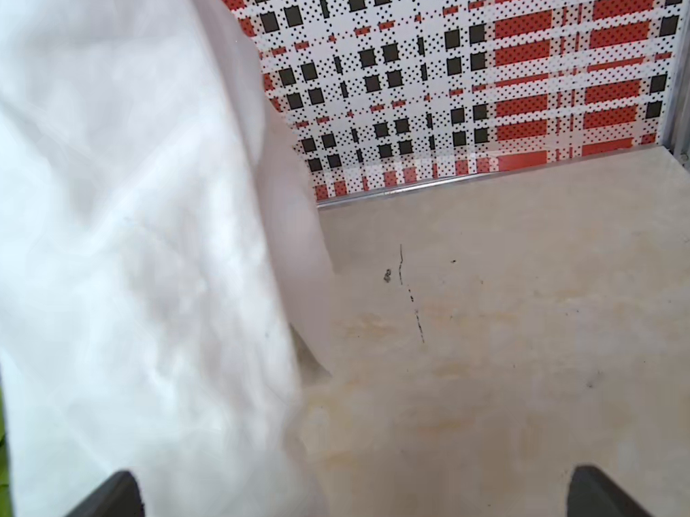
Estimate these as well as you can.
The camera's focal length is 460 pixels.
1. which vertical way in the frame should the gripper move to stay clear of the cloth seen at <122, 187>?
Down.
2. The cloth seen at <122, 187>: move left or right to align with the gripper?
Right.
